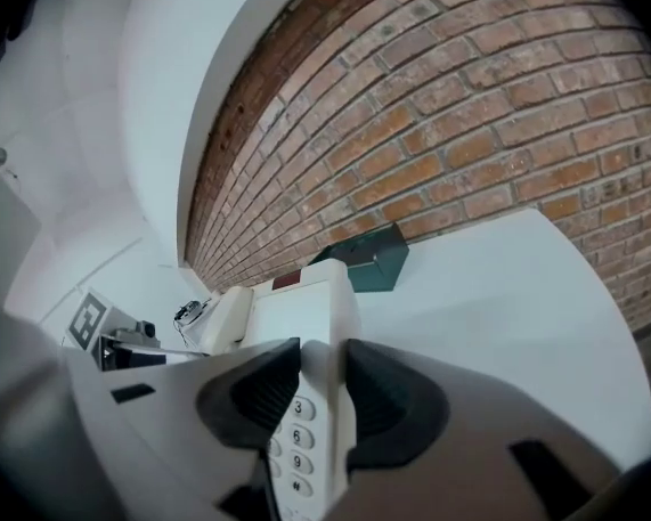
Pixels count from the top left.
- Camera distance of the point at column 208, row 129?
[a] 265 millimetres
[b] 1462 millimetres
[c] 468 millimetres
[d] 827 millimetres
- c
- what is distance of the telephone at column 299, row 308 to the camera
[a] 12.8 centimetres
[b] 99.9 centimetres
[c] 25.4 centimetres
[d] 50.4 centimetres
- a
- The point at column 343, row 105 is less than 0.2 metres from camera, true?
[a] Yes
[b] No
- b
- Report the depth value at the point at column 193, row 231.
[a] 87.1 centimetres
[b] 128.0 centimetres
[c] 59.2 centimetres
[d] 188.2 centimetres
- b
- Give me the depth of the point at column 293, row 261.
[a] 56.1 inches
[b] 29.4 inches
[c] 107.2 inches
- b
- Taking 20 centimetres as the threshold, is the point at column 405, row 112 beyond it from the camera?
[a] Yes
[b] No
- a
